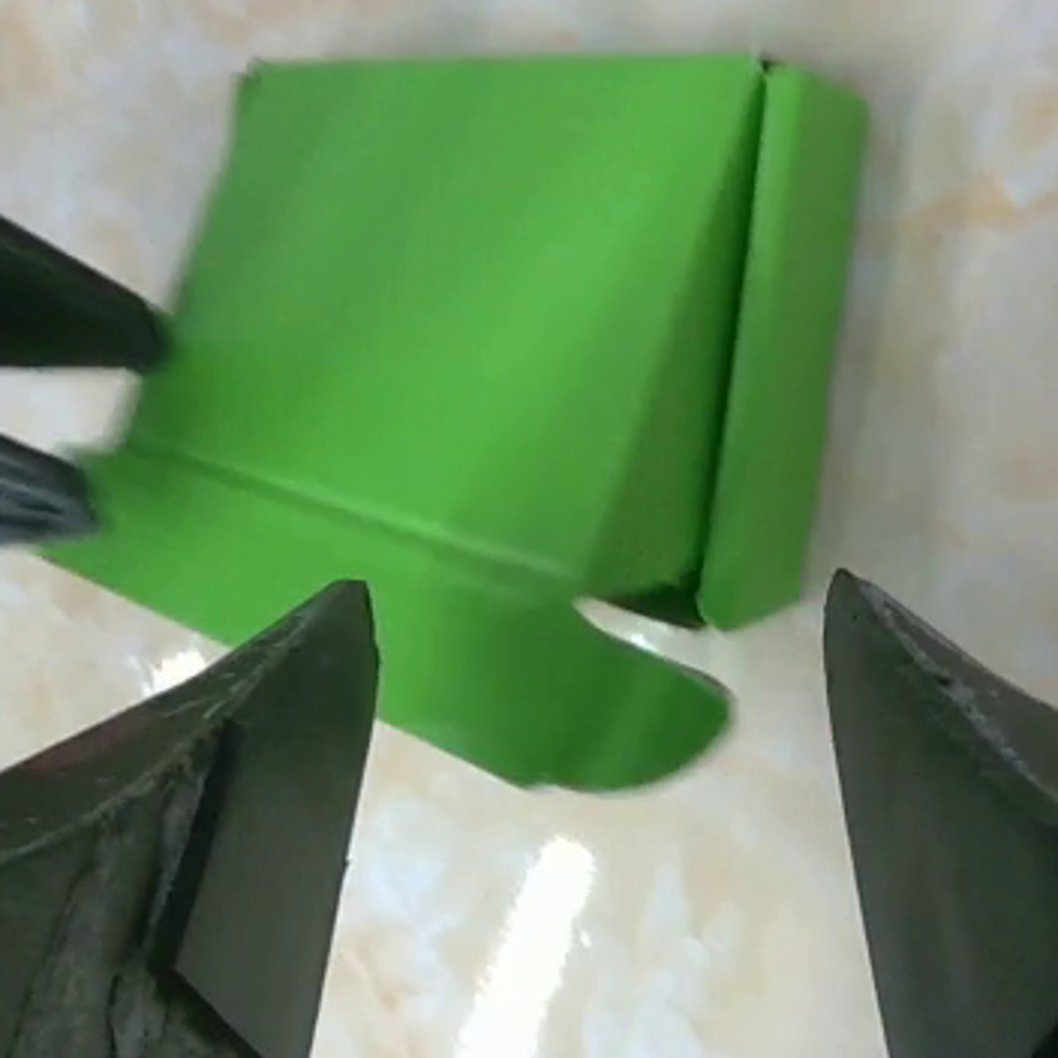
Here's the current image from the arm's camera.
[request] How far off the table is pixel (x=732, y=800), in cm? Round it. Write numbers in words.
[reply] Zero centimetres
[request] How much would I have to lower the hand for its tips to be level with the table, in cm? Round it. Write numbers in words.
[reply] Five centimetres
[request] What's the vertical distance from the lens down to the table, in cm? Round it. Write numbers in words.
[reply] Seventeen centimetres
